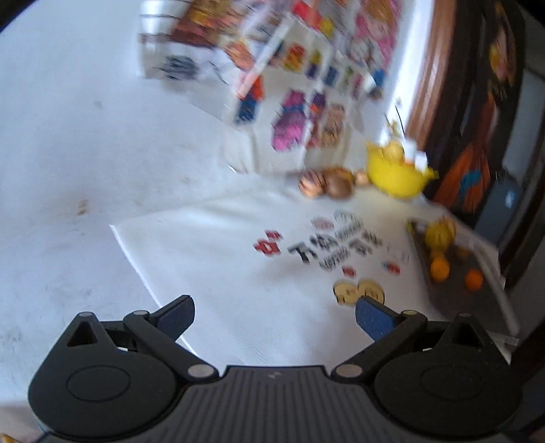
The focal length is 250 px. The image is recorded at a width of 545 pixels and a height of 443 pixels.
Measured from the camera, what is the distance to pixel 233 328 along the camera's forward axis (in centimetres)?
20.7

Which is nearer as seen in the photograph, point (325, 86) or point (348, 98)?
point (325, 86)

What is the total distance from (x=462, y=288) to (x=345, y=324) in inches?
10.21

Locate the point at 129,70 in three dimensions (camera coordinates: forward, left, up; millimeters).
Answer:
(196, 156, 179)

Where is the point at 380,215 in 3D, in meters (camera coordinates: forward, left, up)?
(0.495, -0.221, 0.044)

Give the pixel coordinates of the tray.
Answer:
(443, 300)

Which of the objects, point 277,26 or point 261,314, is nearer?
point 261,314

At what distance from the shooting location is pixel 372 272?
1.053 feet

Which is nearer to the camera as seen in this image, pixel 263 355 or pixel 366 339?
pixel 263 355

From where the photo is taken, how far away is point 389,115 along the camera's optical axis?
627 mm

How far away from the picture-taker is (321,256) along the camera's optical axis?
1.073 ft

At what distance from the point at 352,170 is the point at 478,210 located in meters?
1.224

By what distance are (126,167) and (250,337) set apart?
0.785 ft

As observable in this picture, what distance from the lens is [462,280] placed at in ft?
1.135

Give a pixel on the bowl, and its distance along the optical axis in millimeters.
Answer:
(397,174), 560 millimeters

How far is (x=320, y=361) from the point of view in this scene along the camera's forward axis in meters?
0.196

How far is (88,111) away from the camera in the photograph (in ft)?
0.618

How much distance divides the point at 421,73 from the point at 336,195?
534mm

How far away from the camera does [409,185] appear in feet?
1.875
